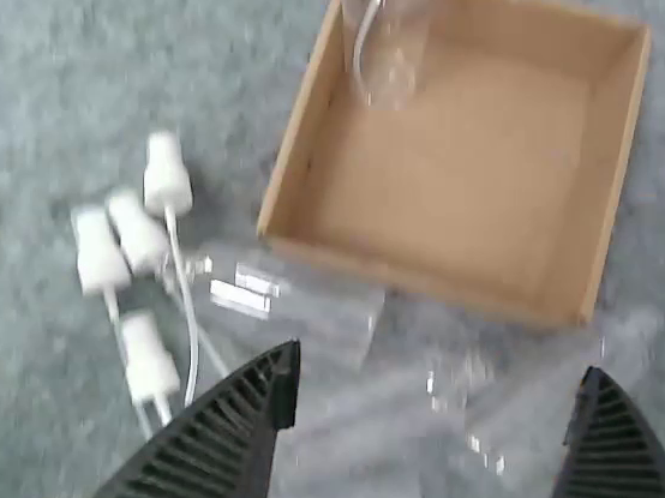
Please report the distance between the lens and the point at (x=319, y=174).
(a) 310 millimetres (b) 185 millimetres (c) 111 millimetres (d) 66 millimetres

(a)

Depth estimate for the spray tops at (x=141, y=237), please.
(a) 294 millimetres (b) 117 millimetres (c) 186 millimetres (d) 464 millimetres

(a)

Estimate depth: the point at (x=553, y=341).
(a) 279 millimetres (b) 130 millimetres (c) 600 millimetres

(a)

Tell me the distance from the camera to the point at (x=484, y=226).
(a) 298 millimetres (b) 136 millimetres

(a)

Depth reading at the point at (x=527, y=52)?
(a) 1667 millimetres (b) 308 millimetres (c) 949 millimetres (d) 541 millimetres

(b)

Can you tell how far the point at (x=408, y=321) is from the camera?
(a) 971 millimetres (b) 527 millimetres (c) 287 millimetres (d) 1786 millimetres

(c)

